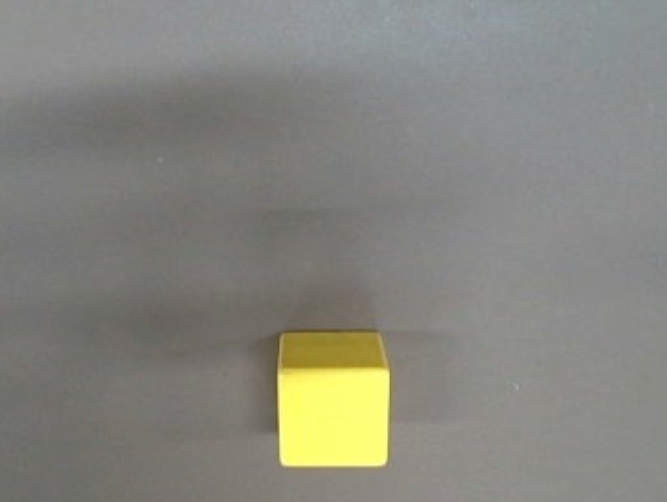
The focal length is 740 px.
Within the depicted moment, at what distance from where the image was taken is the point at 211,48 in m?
0.335

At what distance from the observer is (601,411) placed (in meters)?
0.391

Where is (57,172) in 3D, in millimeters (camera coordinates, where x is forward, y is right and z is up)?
(347, -133, 38)

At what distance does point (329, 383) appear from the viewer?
1.079ft

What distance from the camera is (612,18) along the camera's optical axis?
0.338 metres

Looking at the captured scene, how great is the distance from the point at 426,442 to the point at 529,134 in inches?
6.56

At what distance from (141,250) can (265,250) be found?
6.1 centimetres

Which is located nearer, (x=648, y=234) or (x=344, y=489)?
(x=648, y=234)

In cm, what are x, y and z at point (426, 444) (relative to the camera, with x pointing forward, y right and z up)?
(39.3, 4.9, -10.3)

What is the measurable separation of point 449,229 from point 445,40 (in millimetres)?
87

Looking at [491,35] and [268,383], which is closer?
[491,35]

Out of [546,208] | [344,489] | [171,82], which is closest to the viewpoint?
[171,82]

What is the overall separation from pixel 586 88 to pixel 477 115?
50mm

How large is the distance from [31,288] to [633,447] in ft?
1.067

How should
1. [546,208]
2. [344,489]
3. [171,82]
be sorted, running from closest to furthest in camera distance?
[171,82] → [546,208] → [344,489]

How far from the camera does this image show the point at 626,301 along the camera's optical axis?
1.231 feet

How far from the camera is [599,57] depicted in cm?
34.3

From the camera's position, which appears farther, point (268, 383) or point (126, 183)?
point (268, 383)

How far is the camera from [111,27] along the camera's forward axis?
1.084 feet

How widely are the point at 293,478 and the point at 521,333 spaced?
14.3cm

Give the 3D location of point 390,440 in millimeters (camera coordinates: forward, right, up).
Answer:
(392, 30, -101)

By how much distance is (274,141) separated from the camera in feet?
1.139

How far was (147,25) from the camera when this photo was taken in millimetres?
331
